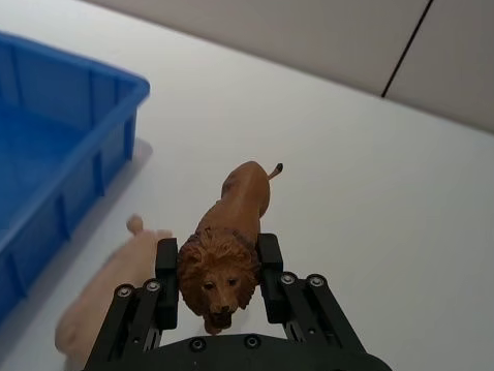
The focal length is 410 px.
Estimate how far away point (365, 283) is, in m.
0.300
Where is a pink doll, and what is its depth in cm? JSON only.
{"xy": [100, 303], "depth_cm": 20.7}
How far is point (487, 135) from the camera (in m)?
0.470
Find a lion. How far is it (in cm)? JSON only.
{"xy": [242, 201], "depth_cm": 18.0}
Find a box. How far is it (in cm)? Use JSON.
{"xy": [100, 168], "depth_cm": 29.9}
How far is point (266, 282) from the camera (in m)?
0.151
